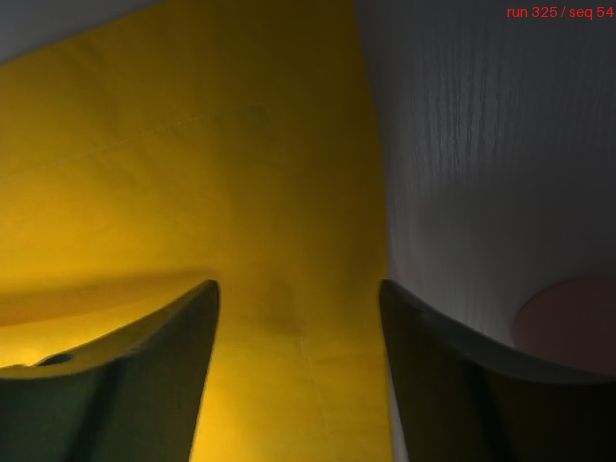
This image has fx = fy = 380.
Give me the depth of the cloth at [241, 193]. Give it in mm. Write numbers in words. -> One hundred sixty-nine millimetres.
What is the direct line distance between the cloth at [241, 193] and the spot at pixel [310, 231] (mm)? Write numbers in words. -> Thirty-six millimetres.
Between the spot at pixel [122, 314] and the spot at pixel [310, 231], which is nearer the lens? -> The spot at pixel [310, 231].
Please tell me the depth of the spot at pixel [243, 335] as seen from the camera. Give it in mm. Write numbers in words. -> Two hundred fourteen millimetres.
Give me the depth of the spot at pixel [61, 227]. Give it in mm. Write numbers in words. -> One hundred ninety-one millimetres.
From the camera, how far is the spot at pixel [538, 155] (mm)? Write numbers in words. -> One hundred forty-eight millimetres.
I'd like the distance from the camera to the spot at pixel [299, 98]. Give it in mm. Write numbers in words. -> One hundred forty-seven millimetres.
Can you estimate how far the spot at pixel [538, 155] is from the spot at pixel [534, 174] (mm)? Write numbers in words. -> Eight millimetres.
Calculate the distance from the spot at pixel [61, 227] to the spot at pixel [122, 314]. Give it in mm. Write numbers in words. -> Fifty-nine millimetres.
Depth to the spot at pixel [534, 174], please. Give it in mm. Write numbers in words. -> One hundred fifty-two millimetres.
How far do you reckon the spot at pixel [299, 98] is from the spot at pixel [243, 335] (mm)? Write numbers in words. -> One hundred thirty-three millimetres.
